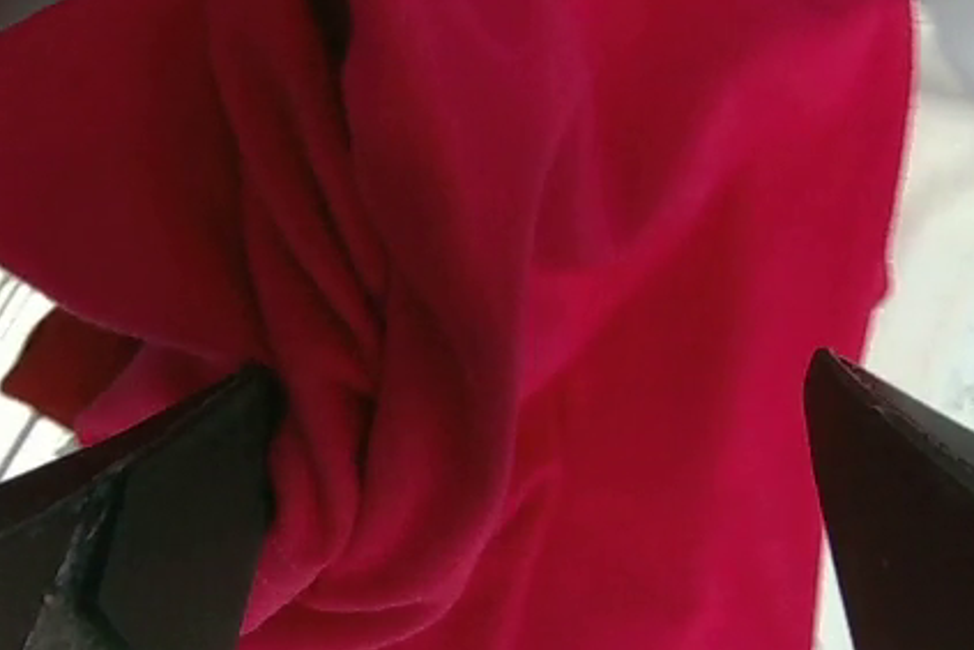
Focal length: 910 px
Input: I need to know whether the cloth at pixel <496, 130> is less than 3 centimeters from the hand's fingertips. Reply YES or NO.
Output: NO
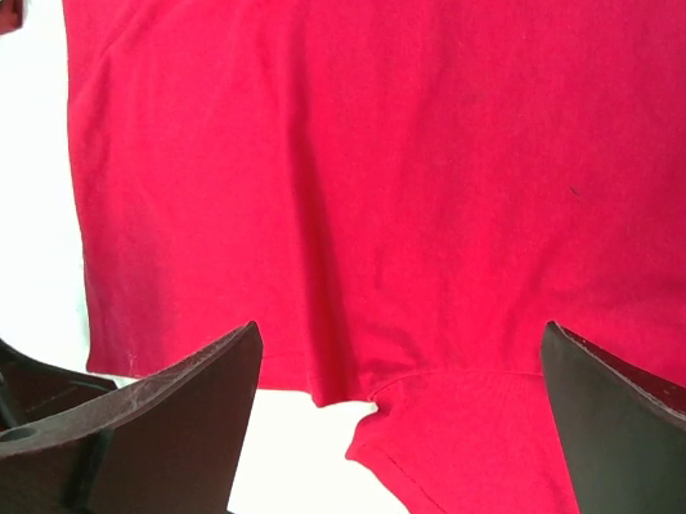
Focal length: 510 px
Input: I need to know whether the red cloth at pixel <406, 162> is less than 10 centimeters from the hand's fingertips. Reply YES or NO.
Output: NO
